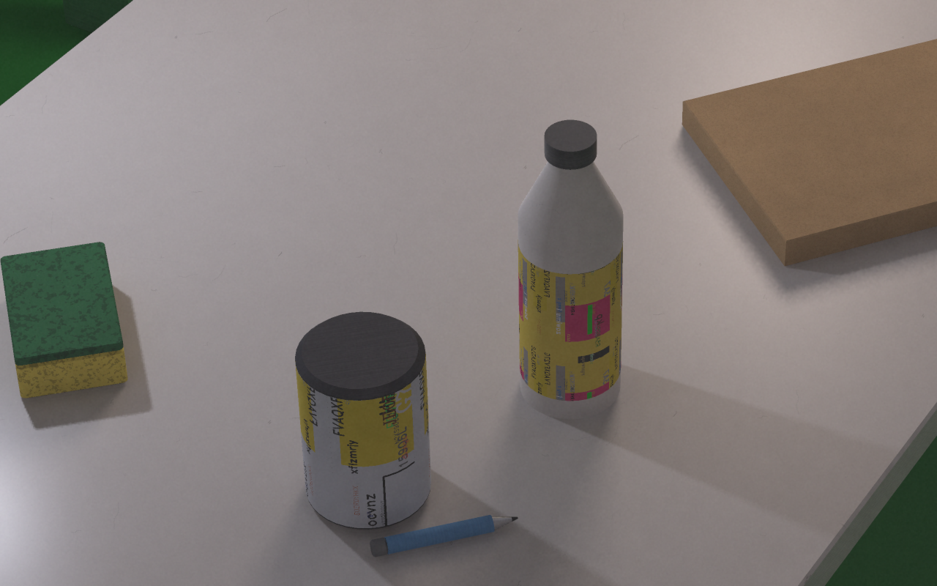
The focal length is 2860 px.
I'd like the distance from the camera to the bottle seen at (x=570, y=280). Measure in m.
1.66 metres
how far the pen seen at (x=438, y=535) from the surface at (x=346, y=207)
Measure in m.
0.32 metres
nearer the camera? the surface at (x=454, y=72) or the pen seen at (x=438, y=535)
The pen seen at (x=438, y=535)
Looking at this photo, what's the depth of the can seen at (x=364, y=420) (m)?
1.60 metres
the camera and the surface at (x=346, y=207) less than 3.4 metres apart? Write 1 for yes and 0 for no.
1
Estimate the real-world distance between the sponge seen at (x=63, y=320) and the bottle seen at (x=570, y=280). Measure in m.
0.32 metres
